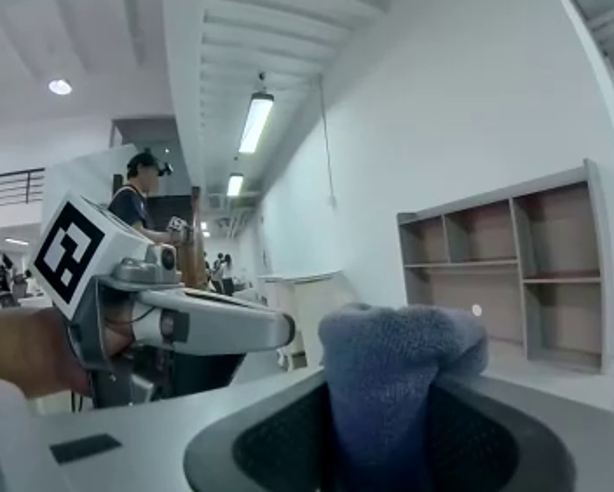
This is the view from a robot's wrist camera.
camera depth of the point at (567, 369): 48.8 cm
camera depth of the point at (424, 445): 7.5 cm
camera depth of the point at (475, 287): 96.0 cm
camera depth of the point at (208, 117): 289.3 cm
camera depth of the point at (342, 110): 195.4 cm
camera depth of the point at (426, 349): 7.1 cm
